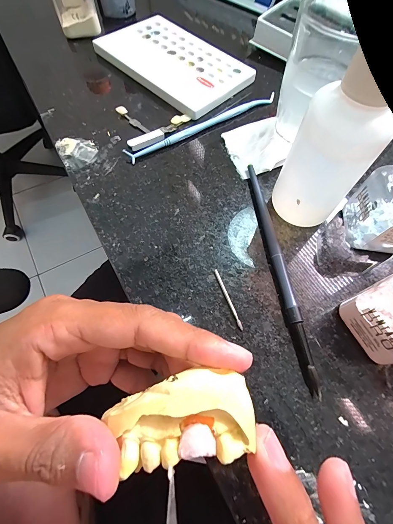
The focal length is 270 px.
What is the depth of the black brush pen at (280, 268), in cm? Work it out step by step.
Edges: (248, 171), (320, 399)
Physical span across the line of sight ≈ 16.7 cm
Apparent span = sqrt((320 - 248)^2 + (399 - 171)^2) = 239 px
Distance = focal length * physical span / apparent span = 270 * 16.7 / 239 = 18.9 cm
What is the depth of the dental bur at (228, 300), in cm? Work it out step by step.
Edges: (214, 269), (242, 331)
Physical span across the line of sight ≈ 4.4 cm
Apparent span = sqrt((242 - 214)^2 + (331 - 269)^2) = 68 px
Distance = focal length * physical span / apparent span = 270 * 4.4 / 68 = 17.5 cm
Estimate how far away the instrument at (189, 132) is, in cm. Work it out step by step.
Edges: (128, 157), (273, 100)
Physical span across the line of sight ≈ 14.4 cm
Apparent span = sqrt((273 - 128)^2 + (157 - 100)^2) = 156 px
Distance = focal length * physical span / apparent span = 270 * 14.4 / 156 = 24.9 cm
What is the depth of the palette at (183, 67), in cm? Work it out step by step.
Edges: (93, 42), (255, 77)
Physical span across the line of sight ≈ 17.7 cm
Apparent span = sqrt((255 - 93)^2 + (77 - 42)^2) = 166 px
Distance = focal length * physical span / apparent span = 270 * 17.7 / 166 = 28.8 cm
